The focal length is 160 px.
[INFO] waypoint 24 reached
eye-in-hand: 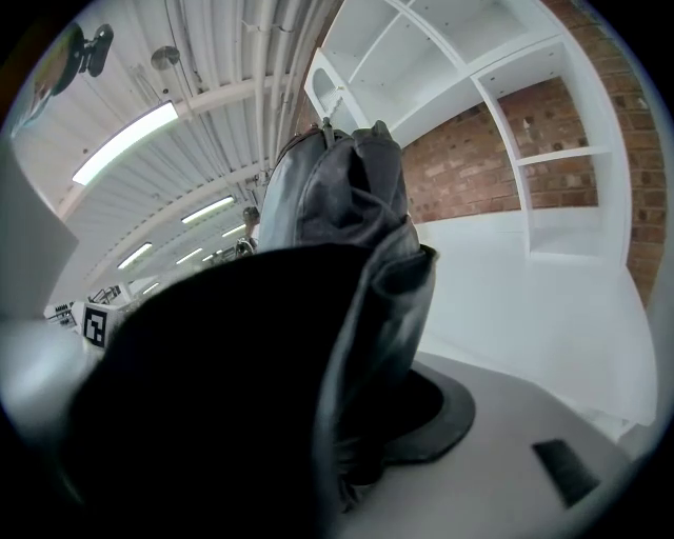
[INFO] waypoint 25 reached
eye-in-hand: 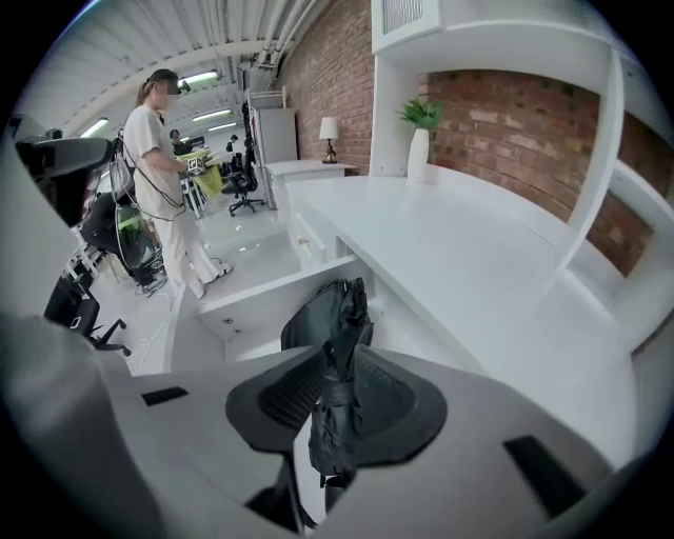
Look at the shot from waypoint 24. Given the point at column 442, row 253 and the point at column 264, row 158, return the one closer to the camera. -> The point at column 442, row 253 is nearer.
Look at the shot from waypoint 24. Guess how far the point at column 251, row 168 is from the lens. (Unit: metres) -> Close to 2.71 m.
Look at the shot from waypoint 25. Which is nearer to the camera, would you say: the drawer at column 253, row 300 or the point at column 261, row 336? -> Pretty sure it's the drawer at column 253, row 300.
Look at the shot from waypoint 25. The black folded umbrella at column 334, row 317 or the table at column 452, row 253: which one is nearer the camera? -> The black folded umbrella, I think.
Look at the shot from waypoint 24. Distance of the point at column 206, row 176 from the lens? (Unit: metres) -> I'd estimate 2.23 m.
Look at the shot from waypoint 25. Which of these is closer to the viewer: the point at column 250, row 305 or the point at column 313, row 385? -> The point at column 313, row 385.
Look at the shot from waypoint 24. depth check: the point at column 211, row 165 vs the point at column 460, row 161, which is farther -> The point at column 211, row 165 is further.
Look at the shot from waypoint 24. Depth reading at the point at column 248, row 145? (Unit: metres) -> 2.11 m or so.
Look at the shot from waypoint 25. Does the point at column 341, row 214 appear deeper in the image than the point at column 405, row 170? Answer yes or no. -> No.
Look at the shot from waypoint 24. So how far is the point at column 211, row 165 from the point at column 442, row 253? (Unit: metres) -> Around 3.48 m, point to point.
